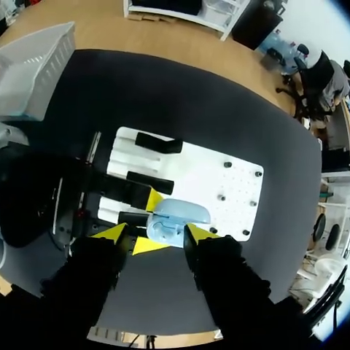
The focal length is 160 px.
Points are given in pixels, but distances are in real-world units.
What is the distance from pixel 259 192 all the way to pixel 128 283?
1.048ft

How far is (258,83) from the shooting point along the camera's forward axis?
1.254 m

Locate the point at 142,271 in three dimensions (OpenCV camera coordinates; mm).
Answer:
(-56, 179, 239)

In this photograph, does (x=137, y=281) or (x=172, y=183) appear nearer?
(x=172, y=183)

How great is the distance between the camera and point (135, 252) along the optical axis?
126 mm

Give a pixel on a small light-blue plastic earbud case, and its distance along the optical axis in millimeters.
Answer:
[179, 215], 117 millimeters

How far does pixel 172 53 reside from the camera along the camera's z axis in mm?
1063

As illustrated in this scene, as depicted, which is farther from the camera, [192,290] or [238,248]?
[192,290]

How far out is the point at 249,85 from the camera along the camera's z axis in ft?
4.016

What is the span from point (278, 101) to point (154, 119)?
5.812 ft

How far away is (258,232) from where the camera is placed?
296mm

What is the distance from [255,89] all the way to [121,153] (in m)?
1.584

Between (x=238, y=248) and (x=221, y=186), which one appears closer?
(x=238, y=248)

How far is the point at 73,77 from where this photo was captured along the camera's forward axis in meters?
0.218

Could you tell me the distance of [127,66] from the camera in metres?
0.244

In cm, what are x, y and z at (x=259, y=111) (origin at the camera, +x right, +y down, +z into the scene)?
(20.4, -14.7, 30.8)

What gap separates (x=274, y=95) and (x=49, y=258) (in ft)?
6.739

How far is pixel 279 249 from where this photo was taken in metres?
0.317
